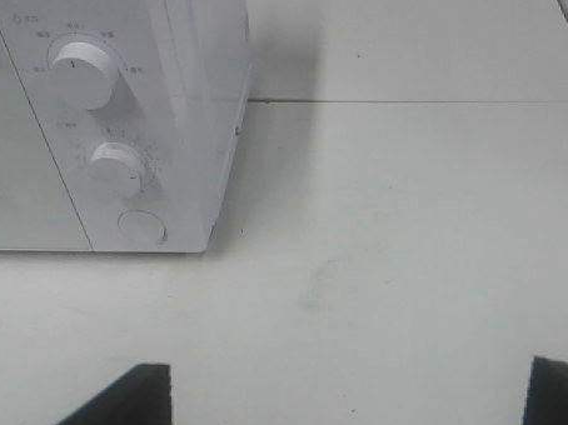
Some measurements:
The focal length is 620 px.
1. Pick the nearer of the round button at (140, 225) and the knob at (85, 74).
knob
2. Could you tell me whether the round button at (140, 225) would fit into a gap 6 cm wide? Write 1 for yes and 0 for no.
1
